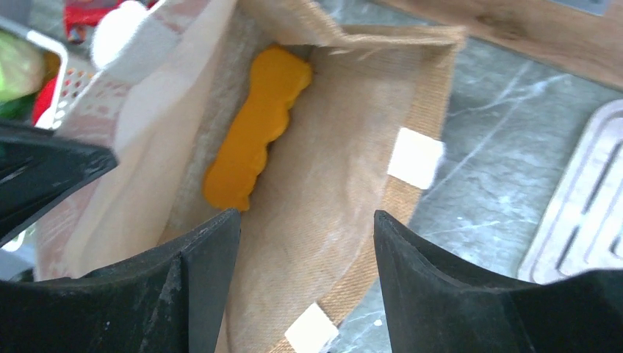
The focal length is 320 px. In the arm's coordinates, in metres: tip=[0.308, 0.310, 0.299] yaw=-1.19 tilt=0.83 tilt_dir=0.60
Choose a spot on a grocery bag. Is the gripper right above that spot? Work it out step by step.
Grocery bag: at (353, 147)
Where the gripper would land: (349, 184)
Gap right in the picture ~ 0.004 m
Gap up in the picture ~ 0.034 m
Picture right, in the arm's axes = (cos(yaw), sin(yaw)) = (cos(-1.19), sin(-1.19)) = (0.372, -0.928)
Picture up, in the arm's axes = (-sin(yaw), cos(yaw)) = (0.928, 0.372)
Move = gap right * picture right + gap up * picture up = 0.004 * (0.372, -0.928) + 0.034 * (0.928, 0.372) = (0.033, 0.009) m
Goal = tip + move = (0.308, 0.310) + (0.033, 0.009) = (0.341, 0.319) m
Distance to move = sqrt(0.033**2 + 0.009**2) = 0.034 m
Lined up (within 0.02 m)? 0.034 >= 0.02, so no
